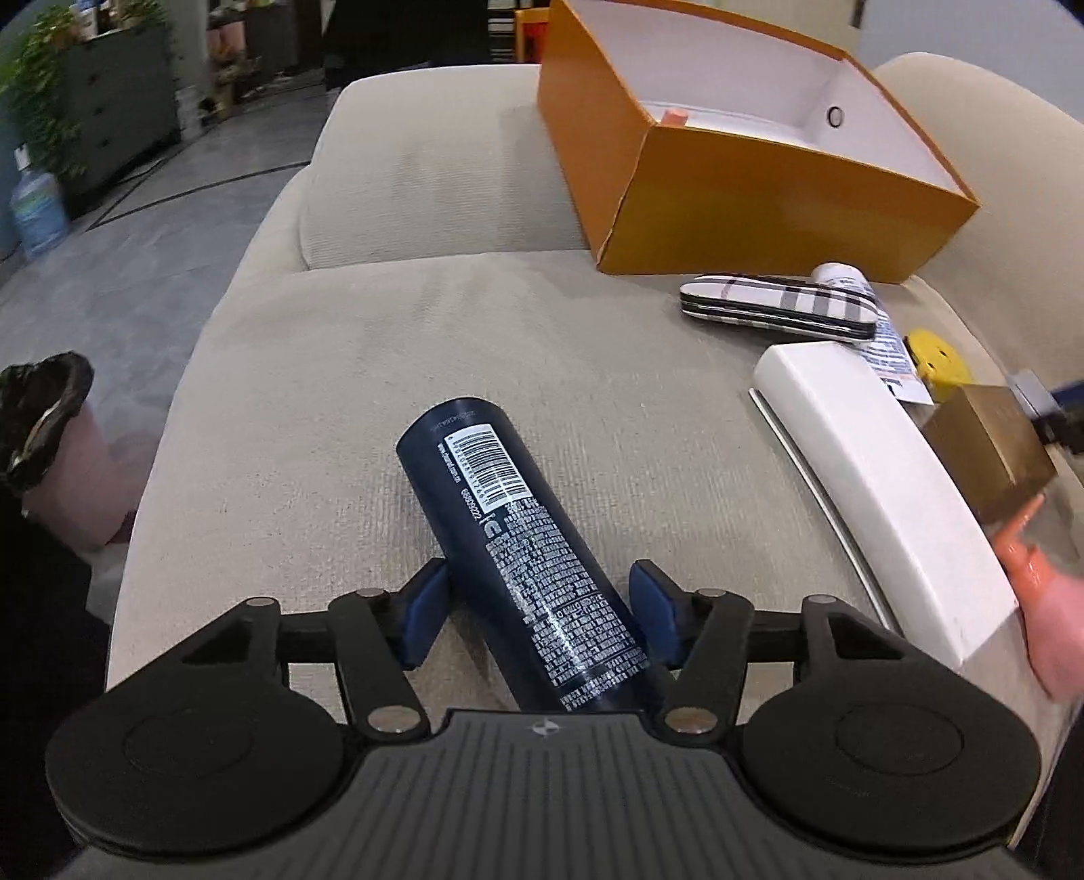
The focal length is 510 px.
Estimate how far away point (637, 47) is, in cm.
31.5
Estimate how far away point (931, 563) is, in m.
0.130
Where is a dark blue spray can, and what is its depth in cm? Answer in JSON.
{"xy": [522, 556], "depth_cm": 12.1}
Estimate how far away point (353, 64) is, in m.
1.428
